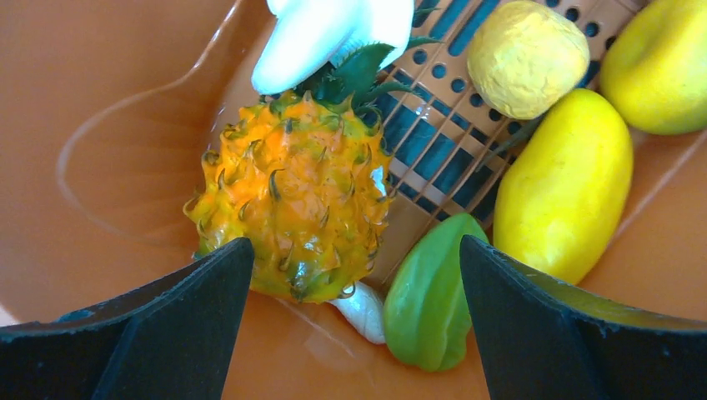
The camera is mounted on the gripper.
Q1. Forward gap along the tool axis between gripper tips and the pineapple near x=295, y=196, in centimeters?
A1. approximately 1.9cm

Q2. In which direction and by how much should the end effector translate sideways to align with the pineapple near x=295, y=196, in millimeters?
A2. 25mm to the left

